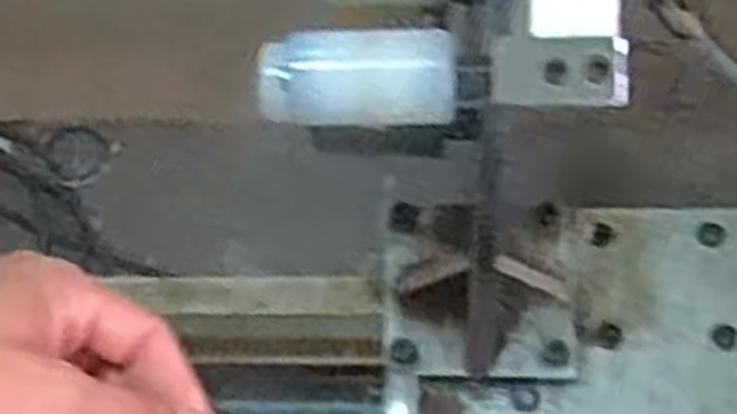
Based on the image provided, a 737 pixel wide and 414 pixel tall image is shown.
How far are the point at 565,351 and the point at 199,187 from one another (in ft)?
3.14

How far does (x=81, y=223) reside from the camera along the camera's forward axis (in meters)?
1.49

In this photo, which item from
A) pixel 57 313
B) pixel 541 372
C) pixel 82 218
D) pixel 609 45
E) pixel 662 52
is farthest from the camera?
pixel 82 218

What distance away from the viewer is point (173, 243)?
4.891 feet

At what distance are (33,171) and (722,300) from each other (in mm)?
1079

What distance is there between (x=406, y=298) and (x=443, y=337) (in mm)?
30

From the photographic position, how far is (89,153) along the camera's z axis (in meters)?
1.51

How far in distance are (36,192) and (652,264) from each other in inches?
40.80

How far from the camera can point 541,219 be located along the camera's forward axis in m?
0.66

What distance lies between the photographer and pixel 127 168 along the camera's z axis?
150.2 centimetres

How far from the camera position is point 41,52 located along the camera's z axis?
1.52 metres

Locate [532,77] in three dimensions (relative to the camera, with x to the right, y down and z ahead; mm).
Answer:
(57, -45, 418)

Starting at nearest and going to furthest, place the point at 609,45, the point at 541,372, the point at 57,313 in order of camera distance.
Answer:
the point at 57,313 → the point at 609,45 → the point at 541,372

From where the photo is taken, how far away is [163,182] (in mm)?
1505

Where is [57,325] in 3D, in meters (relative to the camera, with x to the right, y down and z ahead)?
(-0.098, 0.037, 0.369)

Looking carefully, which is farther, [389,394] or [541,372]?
[541,372]

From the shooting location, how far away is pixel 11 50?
59.56 inches

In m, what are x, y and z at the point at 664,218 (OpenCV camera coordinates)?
(0.161, 0.006, 0.654)

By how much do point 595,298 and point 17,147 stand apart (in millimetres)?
1064

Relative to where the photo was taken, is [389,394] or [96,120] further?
[96,120]

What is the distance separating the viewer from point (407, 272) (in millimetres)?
628

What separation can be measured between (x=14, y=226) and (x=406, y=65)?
1.17 metres

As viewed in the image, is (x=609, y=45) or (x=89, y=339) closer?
(x=89, y=339)
